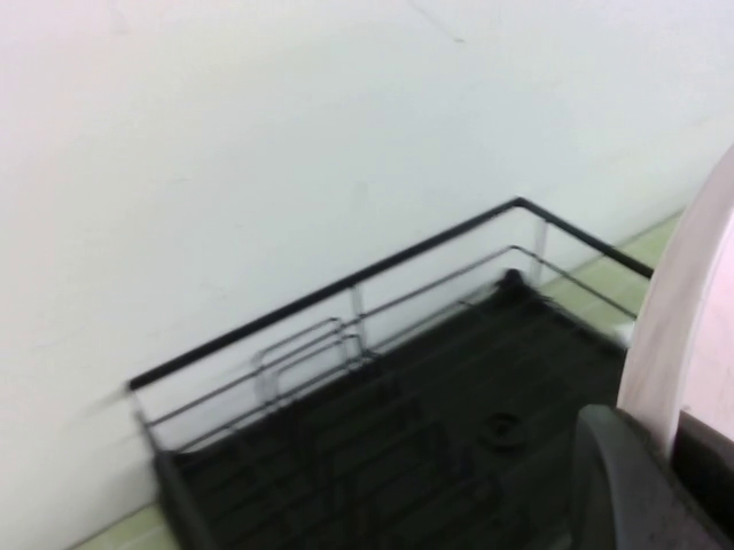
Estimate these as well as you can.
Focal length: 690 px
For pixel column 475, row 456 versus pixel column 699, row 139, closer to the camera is pixel column 475, row 456.
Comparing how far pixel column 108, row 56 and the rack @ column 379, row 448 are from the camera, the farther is the rack @ column 379, row 448.
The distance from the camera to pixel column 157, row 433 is 61.4 cm.
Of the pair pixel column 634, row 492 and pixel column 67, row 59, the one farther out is pixel column 67, row 59.
